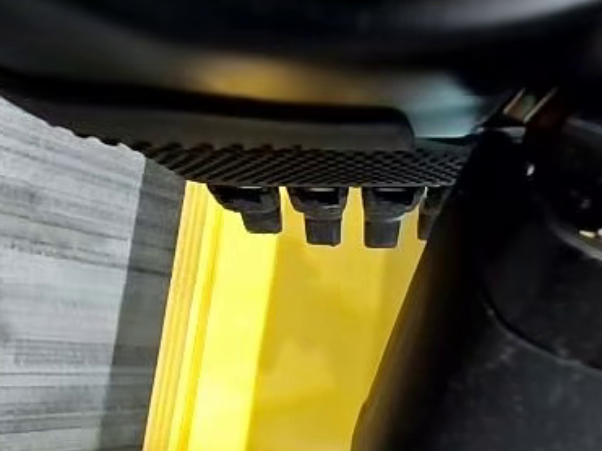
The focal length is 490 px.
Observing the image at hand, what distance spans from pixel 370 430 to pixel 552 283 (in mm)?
42

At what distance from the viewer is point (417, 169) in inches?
3.38

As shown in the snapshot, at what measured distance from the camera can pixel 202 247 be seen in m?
0.480

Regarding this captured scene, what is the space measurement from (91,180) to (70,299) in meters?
0.145

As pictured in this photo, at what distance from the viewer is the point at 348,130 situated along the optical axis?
0.213 feet

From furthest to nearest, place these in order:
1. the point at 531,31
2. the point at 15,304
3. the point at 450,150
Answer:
the point at 15,304 > the point at 450,150 > the point at 531,31

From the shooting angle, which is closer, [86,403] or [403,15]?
[403,15]

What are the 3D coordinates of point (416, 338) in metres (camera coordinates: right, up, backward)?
(0.017, -0.017, -0.070)

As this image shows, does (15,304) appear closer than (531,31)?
No

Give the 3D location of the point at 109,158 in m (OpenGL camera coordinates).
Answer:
(-0.233, 0.080, -0.655)

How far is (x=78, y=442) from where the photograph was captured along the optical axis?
24.91 inches

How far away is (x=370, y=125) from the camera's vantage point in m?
0.064

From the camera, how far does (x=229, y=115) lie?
0.064m

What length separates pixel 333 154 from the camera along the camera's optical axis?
85 millimetres

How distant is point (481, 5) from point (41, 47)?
0.046 metres

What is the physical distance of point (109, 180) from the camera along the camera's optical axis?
2.151ft

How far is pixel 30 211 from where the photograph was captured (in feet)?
1.944

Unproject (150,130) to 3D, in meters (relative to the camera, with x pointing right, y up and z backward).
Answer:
(-0.019, 0.012, -0.068)

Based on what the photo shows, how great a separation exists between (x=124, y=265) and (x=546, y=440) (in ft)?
2.176

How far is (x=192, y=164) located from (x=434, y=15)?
1.98 inches

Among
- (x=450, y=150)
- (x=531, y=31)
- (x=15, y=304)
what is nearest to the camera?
(x=531, y=31)

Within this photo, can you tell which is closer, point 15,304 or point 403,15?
point 403,15

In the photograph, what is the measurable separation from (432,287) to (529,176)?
2.1 centimetres
